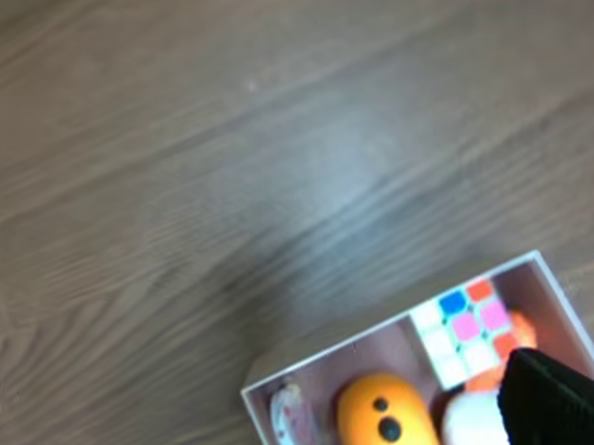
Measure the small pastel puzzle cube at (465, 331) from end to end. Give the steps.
Physical size ≈ 5.6 cm
Edge pixels: (426, 350), (507, 312)
Size in pixels = √((507 − 426)² + (350 − 312)²) = 89 px
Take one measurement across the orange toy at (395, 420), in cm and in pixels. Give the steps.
Physical size ≈ 5.8 cm
Edge pixels: (338, 420), (431, 420)
Size in pixels = 431 − 338 = 93 px
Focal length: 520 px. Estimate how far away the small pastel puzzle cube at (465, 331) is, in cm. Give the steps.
Depth = focal length × physical size ÷ size in pixels = 520 × 5.6 ÷ 89 = 32.7 cm
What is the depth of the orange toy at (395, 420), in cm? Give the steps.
Depth = focal length × physical size ÷ size in pixels = 520 × 5.8 ÷ 93 = 32.4 cm
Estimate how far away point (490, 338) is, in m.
0.326
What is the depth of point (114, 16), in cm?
44.2
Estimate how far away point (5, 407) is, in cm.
40.1
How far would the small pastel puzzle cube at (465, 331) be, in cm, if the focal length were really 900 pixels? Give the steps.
Depth = focal length × physical size ÷ size in pixels = 900 × 5.6 ÷ 89 = 56.6 cm
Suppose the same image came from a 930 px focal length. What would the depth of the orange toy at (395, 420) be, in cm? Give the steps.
Depth = focal length × physical size ÷ size in pixels = 930 × 5.8 ÷ 93 = 58.0 cm
